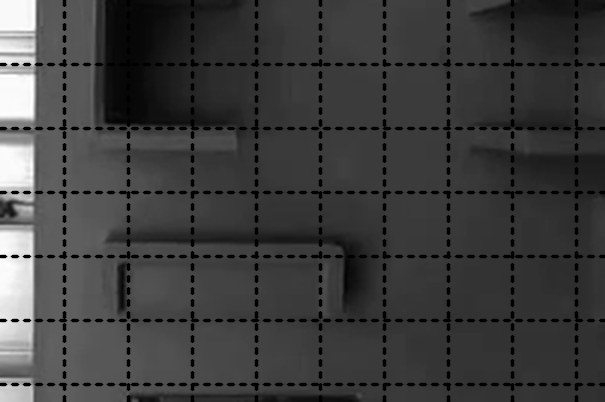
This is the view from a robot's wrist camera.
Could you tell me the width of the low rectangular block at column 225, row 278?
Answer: ~1.8 cm
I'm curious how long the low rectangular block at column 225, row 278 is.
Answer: ~5.6 cm
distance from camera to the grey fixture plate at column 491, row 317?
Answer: ~23.8 cm
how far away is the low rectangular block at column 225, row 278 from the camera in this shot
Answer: ~22.7 cm
